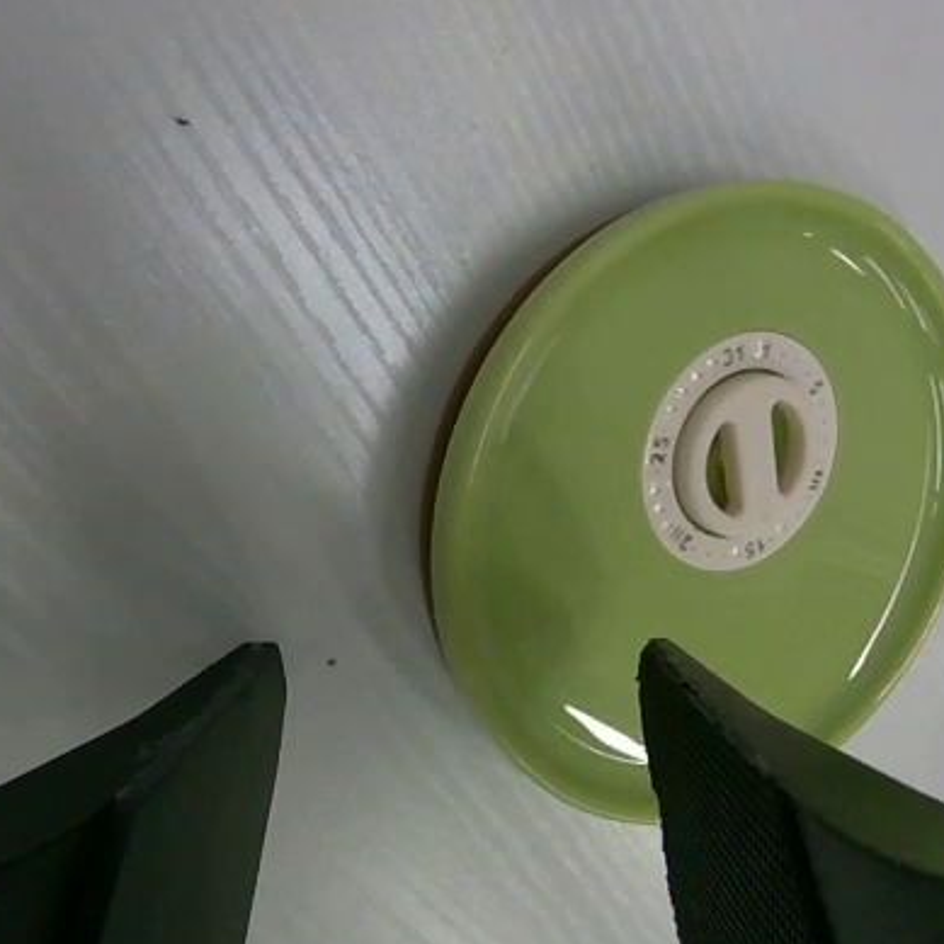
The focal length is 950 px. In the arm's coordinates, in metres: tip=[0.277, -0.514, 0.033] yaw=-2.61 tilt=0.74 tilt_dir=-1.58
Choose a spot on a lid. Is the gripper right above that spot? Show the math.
Lid: at (714, 481)
Going straight down, the gripper lands at: (435, 651)
Error right in the picture ≈ 0.054 m
Error up in the picture ≈ 0.023 m
Picture right, in the arm's axes = (cos(yaw), sin(yaw)) = (cos(-2.61), sin(-2.61)) = (-0.862, -0.507)
Picture up, in the arm's axes = (-sin(yaw), cos(yaw)) = (0.507, -0.862)
Move = error right × picture right + error up × picture up = 0.054 × (-0.862, -0.507) + 0.023 × (0.507, -0.862) = (-0.035, -0.047) m
Goal = tip + move = (0.277, -0.514) + (-0.035, -0.047) = (0.242, -0.561) m
Length of the move = √((-0.035)² + (-0.047)²) = 0.059 m
Lined up (within 0.02 m)? 0.059 ≥ 0.02, so no
